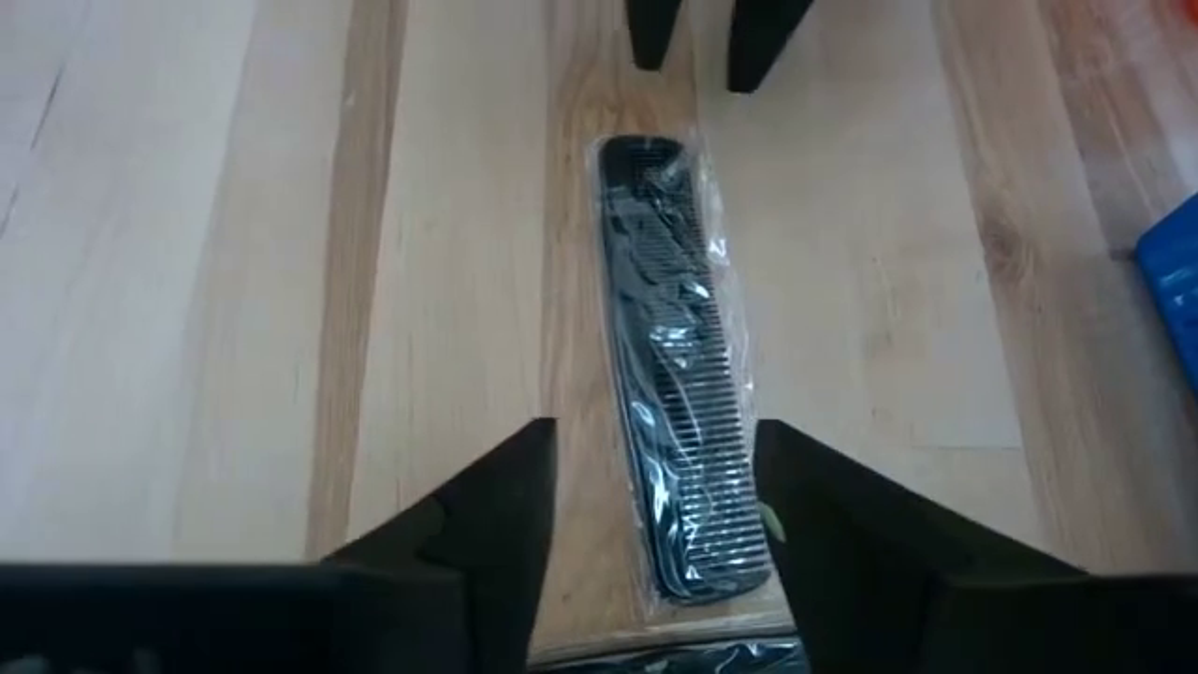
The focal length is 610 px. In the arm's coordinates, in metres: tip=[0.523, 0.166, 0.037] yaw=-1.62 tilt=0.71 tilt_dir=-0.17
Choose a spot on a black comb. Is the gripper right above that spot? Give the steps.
Black comb: at (676, 384)
Where the gripper would land: (624, 474)
Gap right in the picture ≈ 0.014 m
Gap up in the picture ≈ 0.023 m
Picture right, in the arm's axes = (cos(yaw), sin(yaw)) = (cos(-1.62), sin(-1.62)) = (-0.049, -0.999)
Picture up, in the arm's axes = (-sin(yaw), cos(yaw)) = (0.999, -0.049)
Move = gap right × picture right + gap up × picture up = 0.014 × (-0.049, -0.999) + 0.023 × (0.999, -0.049) = (0.022, -0.015) m
Goal = tip + move = (0.523, 0.166) + (0.022, -0.015) = (0.545, 0.151) m
Distance to move = √(0.022² + (-0.015)²) = 0.027 m
Lined up (within 0.02 m)? 0.027 ≥ 0.02, so no
